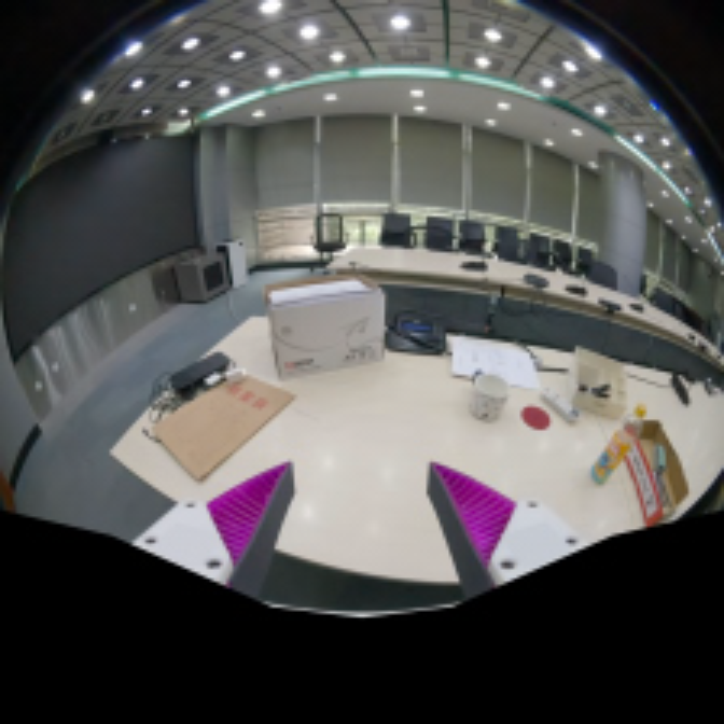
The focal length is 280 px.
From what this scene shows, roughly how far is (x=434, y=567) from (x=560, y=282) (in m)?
2.46

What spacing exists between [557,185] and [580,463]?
21.159 feet

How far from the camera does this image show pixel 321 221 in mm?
4740

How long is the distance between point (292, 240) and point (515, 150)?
16.383 feet

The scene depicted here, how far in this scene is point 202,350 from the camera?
2473 mm

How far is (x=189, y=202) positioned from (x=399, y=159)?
3.69m

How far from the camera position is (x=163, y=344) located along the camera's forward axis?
8.550 ft

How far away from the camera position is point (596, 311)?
1613 mm

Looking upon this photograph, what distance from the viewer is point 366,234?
4.99 meters

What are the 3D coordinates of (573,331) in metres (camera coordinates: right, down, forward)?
(1.790, -0.253, 1.883)

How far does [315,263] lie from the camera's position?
16.559 feet

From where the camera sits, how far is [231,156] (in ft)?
10.72

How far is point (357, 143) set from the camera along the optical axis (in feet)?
13.19

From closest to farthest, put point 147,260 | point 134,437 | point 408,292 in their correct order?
point 134,437
point 408,292
point 147,260

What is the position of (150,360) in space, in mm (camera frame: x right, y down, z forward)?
(-2202, -8, 2317)

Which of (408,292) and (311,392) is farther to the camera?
(408,292)

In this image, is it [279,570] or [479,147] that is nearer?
[279,570]

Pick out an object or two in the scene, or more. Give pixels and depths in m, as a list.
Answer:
- counter [357, 437]: 0.603 m
